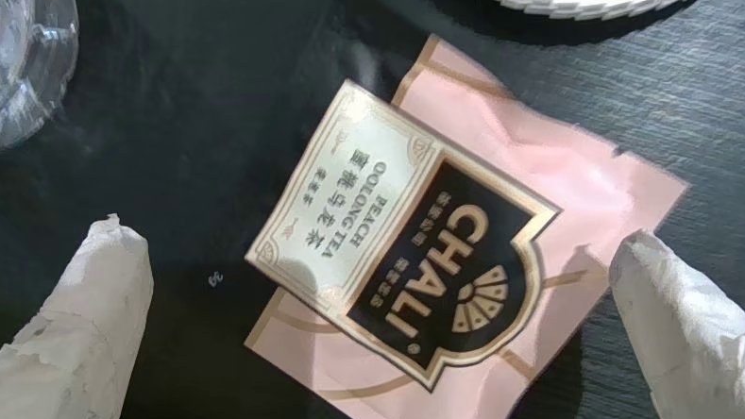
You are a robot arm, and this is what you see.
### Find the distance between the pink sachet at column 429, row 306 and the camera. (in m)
0.146

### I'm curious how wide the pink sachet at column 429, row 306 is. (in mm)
76

